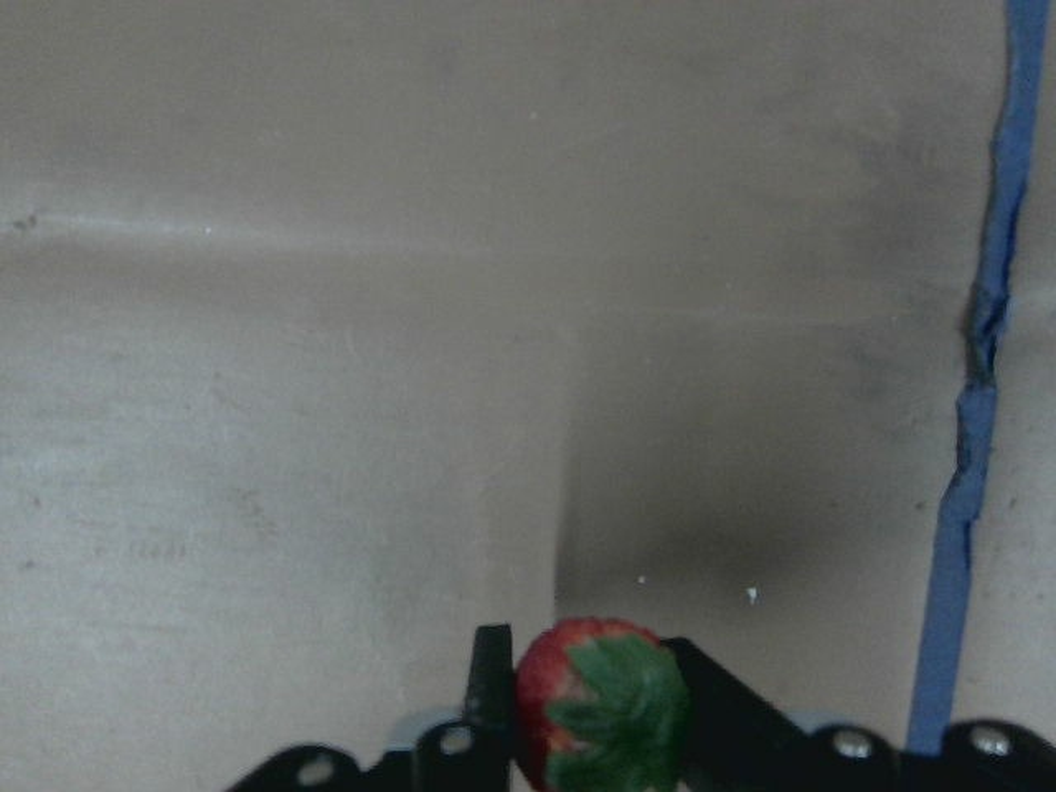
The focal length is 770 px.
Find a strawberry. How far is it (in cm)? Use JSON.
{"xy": [603, 697], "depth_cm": 12.4}
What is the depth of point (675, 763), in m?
0.12
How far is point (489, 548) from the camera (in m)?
0.18
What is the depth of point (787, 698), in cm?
18.5
